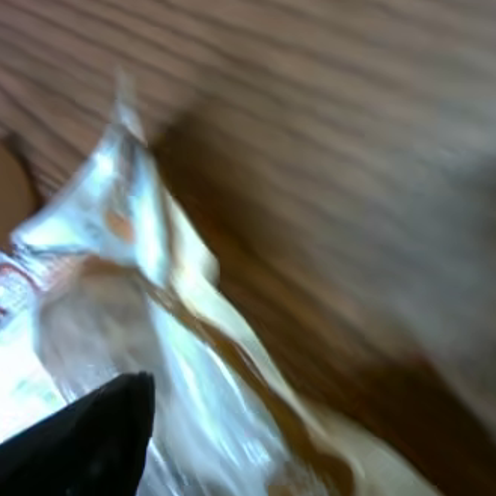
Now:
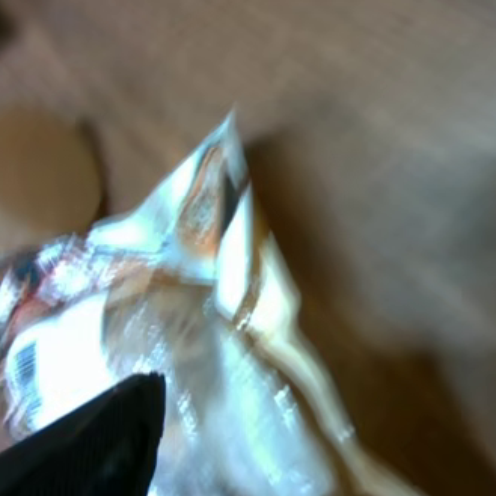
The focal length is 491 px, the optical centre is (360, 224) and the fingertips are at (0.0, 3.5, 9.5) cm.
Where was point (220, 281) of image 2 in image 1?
[145, 257]
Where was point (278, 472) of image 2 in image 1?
[233, 444]
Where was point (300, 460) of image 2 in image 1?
[252, 428]
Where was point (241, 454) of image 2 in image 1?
[191, 432]
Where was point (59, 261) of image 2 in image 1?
out of view
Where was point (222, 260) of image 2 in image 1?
[143, 236]
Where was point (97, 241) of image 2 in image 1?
[23, 242]
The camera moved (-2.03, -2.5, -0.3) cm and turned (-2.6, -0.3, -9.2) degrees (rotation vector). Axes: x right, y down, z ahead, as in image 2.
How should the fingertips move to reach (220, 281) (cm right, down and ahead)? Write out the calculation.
Match in image 1: (145, 257)
Lens distortion: small
Corrected for the turn = (145, 257) rotated by (2.6, 0.3, 9.2) degrees = (147, 200)
Shift in y = 200 - 281 = -81 px
Pixels from centre = 200 - 224 = -24 px
Depth = (focal length * move down - pixels from centre * move ahead) / shift = (491 * (-2.5) - (-24) * (-0.3)) / (-81) = (-1227.5 - 7.2) / (-81) = -1234.7 / (-81) = 15.2 cm
Right of the camera = (x - centre x) * depth / focal length = (220 - 360) * 15.2 / 491 = -4.3 cm
Down from the camera = (y - centre y) * depth / focal length = (281 - 224) * 15.2 / 491 = 1.8 cm
From the fingertips = (right, down, depth) - fingertips = (-4.3, 1.8, 15.2) - (0.0, 3.5, 9.5) = (-4.3, -1.7, 5.7) cm
Between the fingers? no
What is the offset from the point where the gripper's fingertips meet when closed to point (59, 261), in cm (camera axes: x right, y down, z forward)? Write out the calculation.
Match in image 1: out of view, so can't triangulate
Estimated depth: about 16.8 cm
Right of the camera = (x - centre x) * depth / focal length = (59 - 360) * 16.8 / 491 = -10.3 cm
Down from the camera = (y - centre y) * depth / focal length = (261 - 224) * 16.8 / 491 = 1.3 cm
From the fingertips = (right, down, depth) - fingertips = (-10.3, 1.3, 16.8) - (0.0, 3.5, 9.5) = (-10.3, -2.2, 7.3) cm
Between the fingers? no
